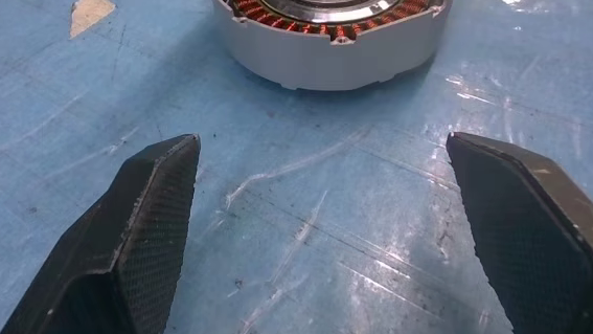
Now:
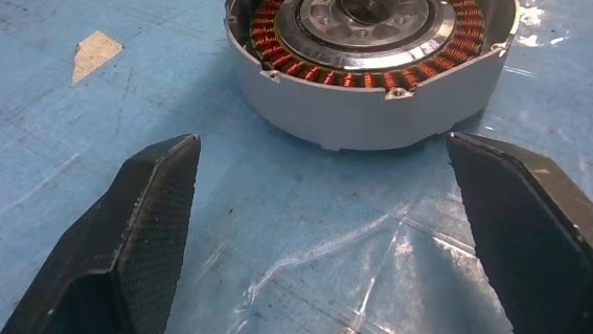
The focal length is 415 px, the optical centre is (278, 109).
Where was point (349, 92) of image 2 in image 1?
[311, 36]
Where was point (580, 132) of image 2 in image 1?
[509, 78]
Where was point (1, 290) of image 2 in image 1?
[20, 200]
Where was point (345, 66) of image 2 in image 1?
[307, 19]
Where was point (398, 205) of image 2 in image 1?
[353, 134]
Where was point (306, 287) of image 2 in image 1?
[273, 194]
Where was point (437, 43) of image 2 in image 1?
[387, 4]
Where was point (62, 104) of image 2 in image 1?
[62, 54]
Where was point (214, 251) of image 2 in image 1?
[198, 169]
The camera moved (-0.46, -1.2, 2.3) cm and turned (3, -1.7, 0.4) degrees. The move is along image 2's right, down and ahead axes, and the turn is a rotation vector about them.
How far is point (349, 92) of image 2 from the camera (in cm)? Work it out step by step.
Match in image 1: (311, 36)
Lens distortion: small
Corrected for the turn = (311, 36) rotated by (-3, 1.7, -0.4) degrees = (323, 58)
Disparity in y = 58 - 92 = -34 px
Pixels from centre = 58 - 109 = -51 px
Depth = (focal length * move down - pixels from centre * move ahead) / disparity = (415 * (-1.2) - (-51) * 2.3) / (-34) = (-498 - (-117.3)) / (-34) = -380.7 / (-34) = 11.2 cm
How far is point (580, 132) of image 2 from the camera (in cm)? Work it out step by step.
Match in image 1: (509, 78)
Lens distortion: small
Corrected for the turn = (509, 78) rotated by (-3, 1.7, -0.4) degrees = (525, 98)
Disparity in x = 525 - 580 = -55 px
Pixels from centre = 525 - 278 = 247 px
Depth = (focal length * move right - pixels from centre * move ahead) / disparity = (415 * (-0.46) - 247 * 2.3) / (-55) = (-190.9 - 568.1) / (-55) = -759 / (-55) = 13.8 cm
